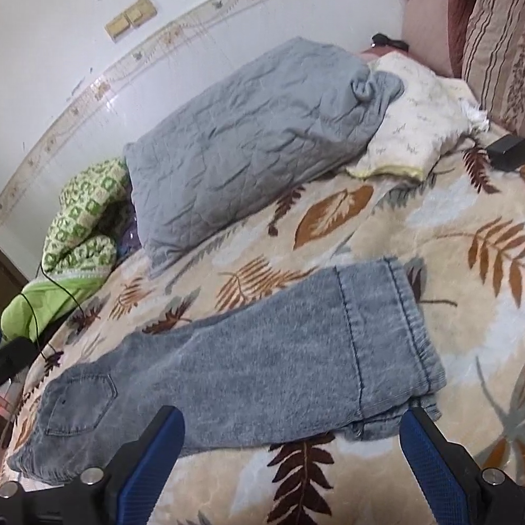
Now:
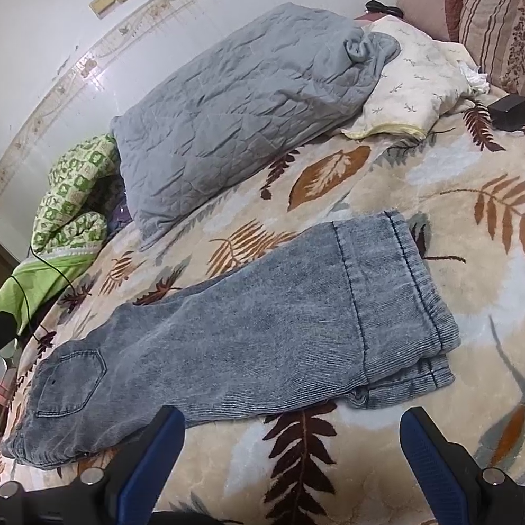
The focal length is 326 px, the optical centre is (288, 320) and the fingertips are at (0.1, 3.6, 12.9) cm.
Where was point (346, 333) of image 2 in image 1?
[345, 372]
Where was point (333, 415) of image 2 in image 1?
[331, 445]
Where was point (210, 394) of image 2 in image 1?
[220, 422]
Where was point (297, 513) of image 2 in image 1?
out of view
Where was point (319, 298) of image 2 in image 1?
[321, 338]
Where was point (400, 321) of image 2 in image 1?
[394, 363]
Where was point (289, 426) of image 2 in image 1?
[292, 454]
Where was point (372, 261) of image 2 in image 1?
[371, 305]
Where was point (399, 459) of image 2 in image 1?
[390, 483]
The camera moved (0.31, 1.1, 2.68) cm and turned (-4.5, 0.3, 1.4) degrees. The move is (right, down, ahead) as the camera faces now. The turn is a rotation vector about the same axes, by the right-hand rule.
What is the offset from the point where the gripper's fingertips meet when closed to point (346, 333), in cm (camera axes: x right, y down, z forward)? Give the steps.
Same point in image 1: (345, 372)
Lens distortion: small
Corrected for the turn = (345, 372) rotated by (4.5, -0.3, -1.4) degrees = (344, 345)
Disparity in y = 345 - 333 = 12 px
Pixels from centre = 345 - 320 = 25 px
Depth = (focal length * move down - pixels from centre * move ahead) / disparity = (326 * 1.1 - 25 * 2.68) / 12 = (358.6 - 67) / 12 = 291.6 / 12 = 24.3 cm
Right of the camera = (x - centre x) * depth / focal length = (346 - 288) * 24.3 / 326 = 4.3 cm
Down from the camera = (y - centre y) * depth / focal length = (333 - 320) * 24.3 / 326 = 1.0 cm
From the fingertips = (right, down, depth) - fingertips = (4.3, 1.0, 24.3) - (0.1, 3.6, 12.9) = (4.2, -2.6, 11.4) cm
Would closing now pinch that exact spot? no
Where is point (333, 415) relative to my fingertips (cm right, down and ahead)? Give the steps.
Same point in image 1: (331, 445)
Lens distortion: small
Corrected for the turn = (331, 445) rotated by (4.5, -0.3, -1.4) degrees = (331, 415)
Disparity in x = 331 - 333 = -2 px, too small to triangulate
Depth ≈ 22.6 cm
Right of the camera ≈ 3.2 cm
Down from the camera ≈ 6.8 cm
From the fingertips = (right, down, depth) - fingertips = (3.2, 6.8, 22.6) - (0.1, 3.6, 12.9) = (3.1, 3.2, 9.7) cm
Would closing now pinch that exact spot? no
